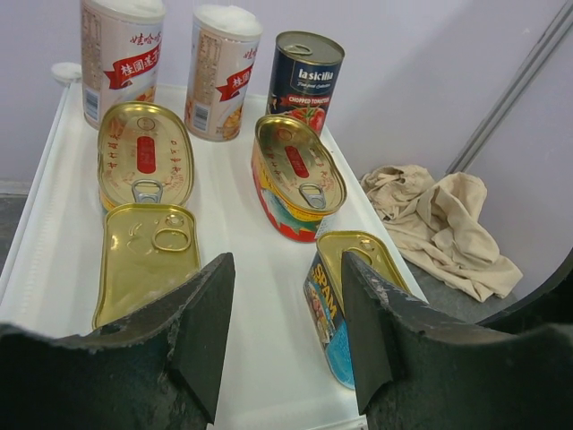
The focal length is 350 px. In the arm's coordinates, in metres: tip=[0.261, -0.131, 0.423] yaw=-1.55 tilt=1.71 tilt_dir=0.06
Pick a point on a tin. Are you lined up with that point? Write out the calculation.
Tin: at (299, 183)
Going straight down, the gripper lands at: (242, 367)
Offset right in the picture ≈ 0.029 m
Offset up in the picture ≈ 0.152 m
Picture right, in the arm's axes = (cos(yaw), sin(yaw)) = (cos(-1.55), sin(-1.55)) = (0.021, -1.000)
Picture up, in the arm's axes = (-sin(yaw), cos(yaw)) = (1.000, 0.021)
Move = offset right × picture right + offset up × picture up = 0.029 × (0.021, -1.000) + 0.152 × (1.000, 0.021) = (0.153, -0.026) m
Goal = tip + move = (0.261, -0.131) + (0.153, -0.026) = (0.414, -0.157) m
Length of the move = √(0.153² + (-0.026)²) = 0.155 m
Lined up (within 0.02 m)? 0.155 ≥ 0.02, so no
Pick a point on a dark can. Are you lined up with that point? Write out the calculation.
Dark can: at (307, 63)
Going straight down, the gripper lands at: (242, 367)
Offset right in the picture ≈ 0.019 m
Offset up in the picture ≈ 0.260 m
Picture right, in the arm's axes = (cos(yaw), sin(yaw)) = (cos(-1.55), sin(-1.55)) = (0.021, -1.000)
Picture up, in the arm's axes = (-sin(yaw), cos(yaw)) = (1.000, 0.021)
Move = offset right × picture right + offset up × picture up = 0.019 × (0.021, -1.000) + 0.260 × (1.000, 0.021) = (0.260, -0.014) m
Goal = tip + move = (0.261, -0.131) + (0.260, -0.014) = (0.521, -0.145) m
Length of the move = √(0.260² + (-0.014)²) = 0.260 m
Lined up (within 0.02 m)? 0.260 ≥ 0.02, so no
